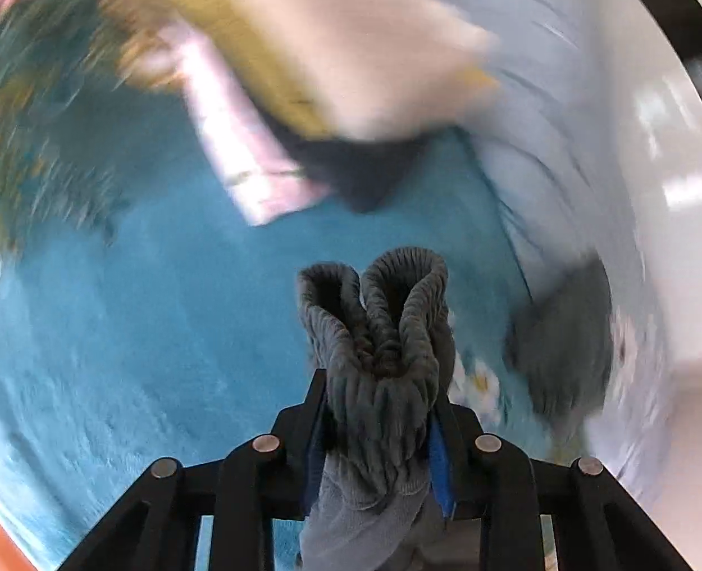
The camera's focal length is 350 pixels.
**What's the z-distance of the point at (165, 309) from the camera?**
About 0.277 m.

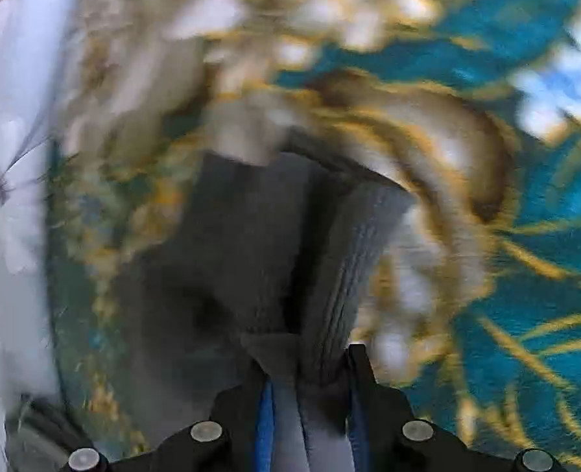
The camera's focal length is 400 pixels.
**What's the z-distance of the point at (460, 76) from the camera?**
About 0.118 m.

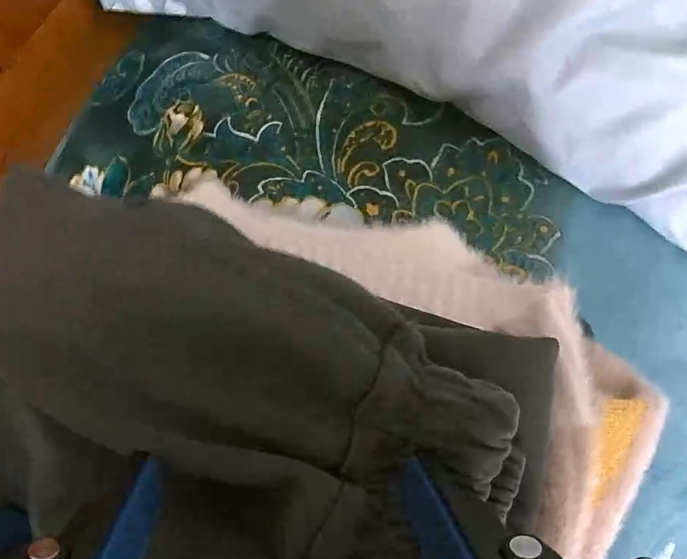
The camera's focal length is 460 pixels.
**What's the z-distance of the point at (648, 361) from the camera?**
About 0.283 m.

